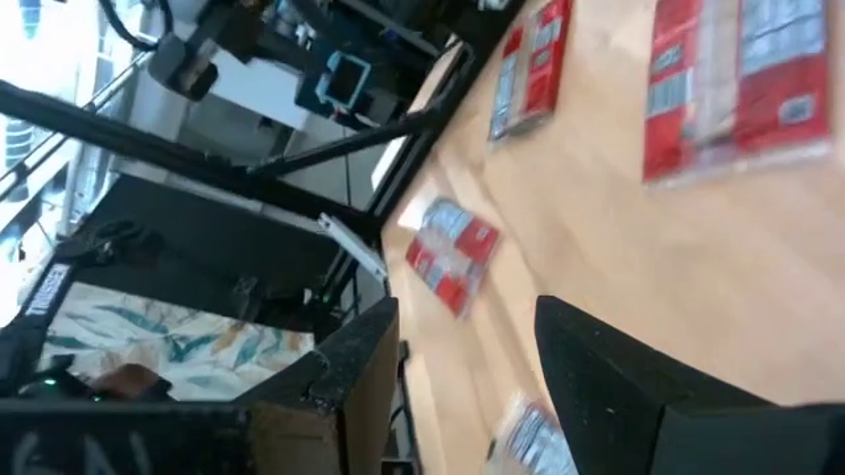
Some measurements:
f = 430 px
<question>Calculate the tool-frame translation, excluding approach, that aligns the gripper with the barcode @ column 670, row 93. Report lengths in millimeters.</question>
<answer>right by 166 millimeters and up by 48 millimeters</answer>
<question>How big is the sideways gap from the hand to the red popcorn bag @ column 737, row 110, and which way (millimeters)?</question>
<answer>right by 182 millimeters</answer>
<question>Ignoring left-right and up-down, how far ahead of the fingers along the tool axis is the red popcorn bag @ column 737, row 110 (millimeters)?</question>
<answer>177 millimeters</answer>
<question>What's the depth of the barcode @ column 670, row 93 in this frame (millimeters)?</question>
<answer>304 millimeters</answer>
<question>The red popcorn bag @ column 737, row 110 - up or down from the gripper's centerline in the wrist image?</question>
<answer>up</answer>
